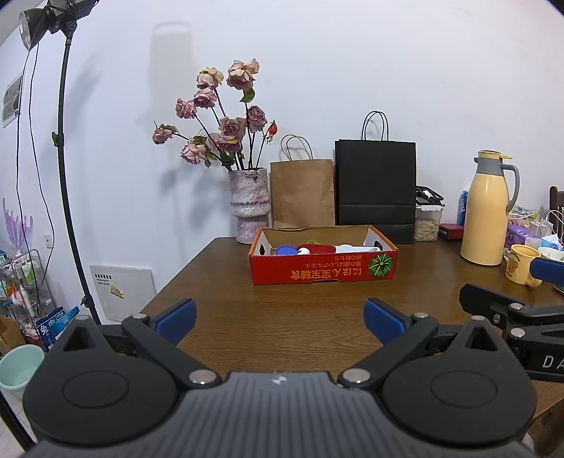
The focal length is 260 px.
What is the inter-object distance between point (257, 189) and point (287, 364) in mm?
566

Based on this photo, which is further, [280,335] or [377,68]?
[377,68]

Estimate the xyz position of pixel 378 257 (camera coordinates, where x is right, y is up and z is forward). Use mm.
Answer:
(212, -49, 542)

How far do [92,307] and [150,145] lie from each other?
655 millimetres

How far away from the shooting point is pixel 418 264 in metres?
0.619

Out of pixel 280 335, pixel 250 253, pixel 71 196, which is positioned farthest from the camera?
pixel 71 196

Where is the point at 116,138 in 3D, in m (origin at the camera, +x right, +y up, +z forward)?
(-0.702, 0.413, 0.906)

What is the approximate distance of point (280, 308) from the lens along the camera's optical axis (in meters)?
0.475

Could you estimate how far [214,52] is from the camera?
30.64 inches

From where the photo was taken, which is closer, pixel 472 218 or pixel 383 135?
pixel 472 218

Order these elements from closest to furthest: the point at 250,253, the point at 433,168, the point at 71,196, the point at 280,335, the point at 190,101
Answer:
the point at 280,335, the point at 250,253, the point at 190,101, the point at 433,168, the point at 71,196

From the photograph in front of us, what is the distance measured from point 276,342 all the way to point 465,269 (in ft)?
1.731

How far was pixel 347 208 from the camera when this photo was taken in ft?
2.574

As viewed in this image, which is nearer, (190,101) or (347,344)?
(347,344)

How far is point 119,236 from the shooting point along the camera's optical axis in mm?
1032

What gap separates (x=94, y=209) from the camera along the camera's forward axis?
1.011m

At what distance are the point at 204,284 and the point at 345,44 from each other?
35.07 inches

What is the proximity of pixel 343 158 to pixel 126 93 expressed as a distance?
91.6 centimetres

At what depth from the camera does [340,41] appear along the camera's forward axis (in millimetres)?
725

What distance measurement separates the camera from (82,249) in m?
1.084

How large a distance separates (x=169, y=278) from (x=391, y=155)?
38.79 inches

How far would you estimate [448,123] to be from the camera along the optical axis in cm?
76.0

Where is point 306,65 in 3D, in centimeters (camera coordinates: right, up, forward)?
(8.9, 58.3, 76.8)
